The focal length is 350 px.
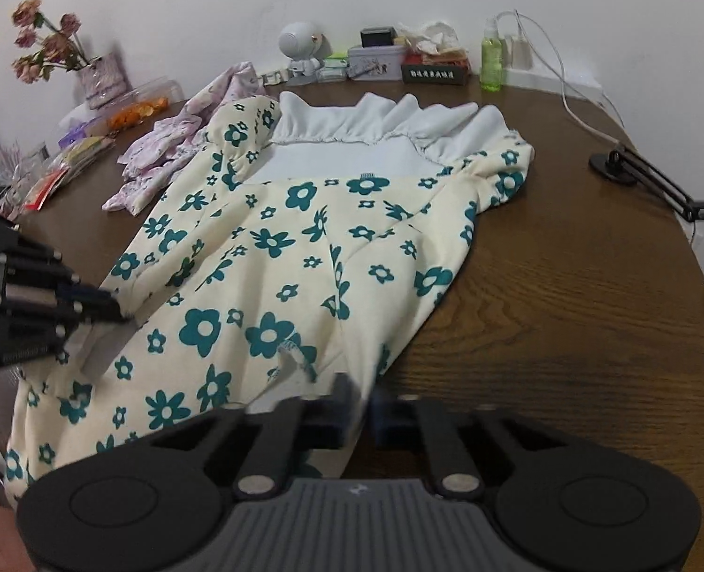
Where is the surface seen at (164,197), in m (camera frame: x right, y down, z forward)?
(-0.196, -0.094, 0.318)

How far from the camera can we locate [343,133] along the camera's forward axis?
1.188 feet

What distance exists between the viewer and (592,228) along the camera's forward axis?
22.7cm

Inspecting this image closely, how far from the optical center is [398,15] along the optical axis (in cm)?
49.3

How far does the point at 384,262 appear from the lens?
20.5 cm

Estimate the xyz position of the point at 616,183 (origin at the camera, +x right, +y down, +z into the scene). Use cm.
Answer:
(26.3, -10.6, 26.4)

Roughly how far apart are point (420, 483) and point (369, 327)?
109 millimetres

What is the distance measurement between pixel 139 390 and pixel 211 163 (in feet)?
0.844

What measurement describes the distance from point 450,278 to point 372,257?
0.161 feet

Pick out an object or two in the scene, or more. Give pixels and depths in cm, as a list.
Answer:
- green bottle (492, 64): 42.8 cm
- pink patterned garment (173, 153): 37.5 cm
- brown table (572, 308): 18.4 cm
- white round gadget (297, 38): 52.4 cm

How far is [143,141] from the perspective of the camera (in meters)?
0.505

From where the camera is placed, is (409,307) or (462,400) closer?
(462,400)

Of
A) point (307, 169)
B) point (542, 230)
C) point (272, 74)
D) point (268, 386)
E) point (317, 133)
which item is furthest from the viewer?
point (272, 74)

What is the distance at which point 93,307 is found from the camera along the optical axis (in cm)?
19.7

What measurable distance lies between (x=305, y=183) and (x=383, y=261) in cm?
12.2

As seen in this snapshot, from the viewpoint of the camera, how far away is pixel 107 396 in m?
0.164

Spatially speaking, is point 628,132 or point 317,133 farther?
point 628,132

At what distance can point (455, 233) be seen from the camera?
0.225 meters
